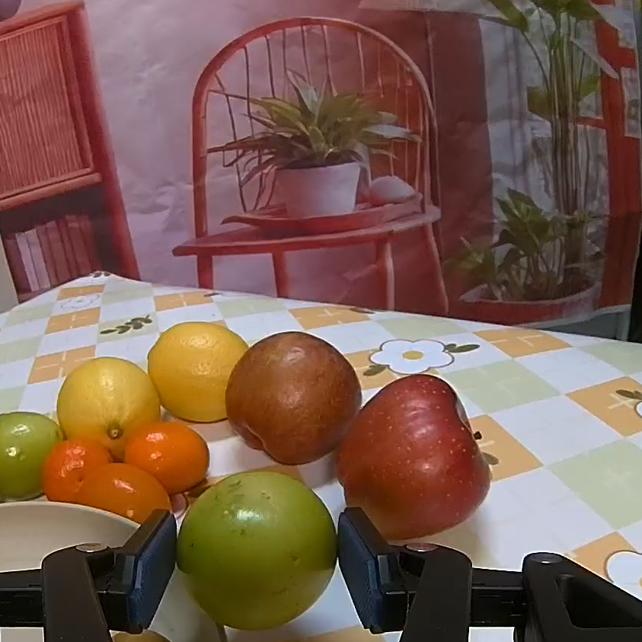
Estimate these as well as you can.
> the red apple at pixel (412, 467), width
about 0.053 m
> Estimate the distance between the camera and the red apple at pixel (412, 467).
about 0.194 m
